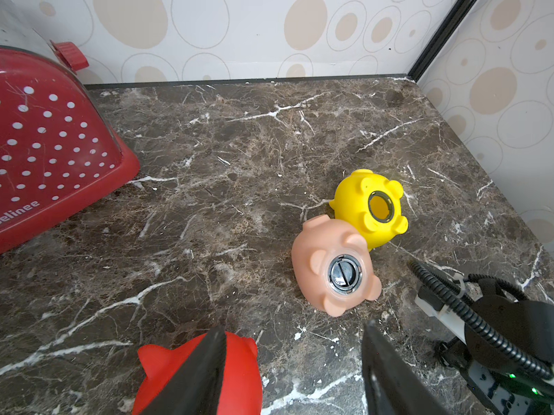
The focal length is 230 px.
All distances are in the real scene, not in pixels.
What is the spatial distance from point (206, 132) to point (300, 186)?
20.1 centimetres

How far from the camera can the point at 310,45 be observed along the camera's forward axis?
1.845 ft

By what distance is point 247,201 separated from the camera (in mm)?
400

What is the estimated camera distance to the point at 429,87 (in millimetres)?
716

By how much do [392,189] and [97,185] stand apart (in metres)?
0.414

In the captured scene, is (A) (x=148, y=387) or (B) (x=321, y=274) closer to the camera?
(A) (x=148, y=387)

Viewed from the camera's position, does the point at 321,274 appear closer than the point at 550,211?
Yes

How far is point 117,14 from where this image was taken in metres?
0.406

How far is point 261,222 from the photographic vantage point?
38.8 cm

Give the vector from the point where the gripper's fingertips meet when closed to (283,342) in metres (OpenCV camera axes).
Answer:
(0.003, 0.121, 0.220)

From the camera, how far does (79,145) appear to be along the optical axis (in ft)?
0.921

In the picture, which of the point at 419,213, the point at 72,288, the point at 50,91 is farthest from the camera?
the point at 419,213

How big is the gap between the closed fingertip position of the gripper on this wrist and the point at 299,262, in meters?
0.197

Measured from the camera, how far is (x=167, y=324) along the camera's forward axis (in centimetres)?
30.2

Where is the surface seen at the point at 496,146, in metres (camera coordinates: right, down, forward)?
(0.591, -0.154, 0.583)

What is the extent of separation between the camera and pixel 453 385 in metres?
0.327

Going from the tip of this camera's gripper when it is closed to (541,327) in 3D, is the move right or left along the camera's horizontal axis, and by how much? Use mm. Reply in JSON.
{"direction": "right", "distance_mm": 188}

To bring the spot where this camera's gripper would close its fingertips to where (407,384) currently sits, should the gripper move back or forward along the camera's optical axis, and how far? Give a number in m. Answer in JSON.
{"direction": "back", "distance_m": 0.033}

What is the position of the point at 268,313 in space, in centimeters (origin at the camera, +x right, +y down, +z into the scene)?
(-1.1, 13.9, 32.8)

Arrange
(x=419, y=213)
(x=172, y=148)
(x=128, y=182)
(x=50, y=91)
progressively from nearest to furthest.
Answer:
(x=50, y=91) → (x=128, y=182) → (x=172, y=148) → (x=419, y=213)

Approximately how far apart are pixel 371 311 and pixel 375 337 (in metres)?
0.315

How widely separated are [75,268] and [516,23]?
0.963 meters

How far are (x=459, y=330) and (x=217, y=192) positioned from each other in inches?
14.84

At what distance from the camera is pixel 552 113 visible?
47.7cm

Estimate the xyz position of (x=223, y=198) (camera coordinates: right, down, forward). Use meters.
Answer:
(-0.088, -0.014, 0.394)

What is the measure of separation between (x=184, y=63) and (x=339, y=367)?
59.4 centimetres

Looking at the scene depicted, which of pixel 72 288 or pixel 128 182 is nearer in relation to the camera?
pixel 72 288
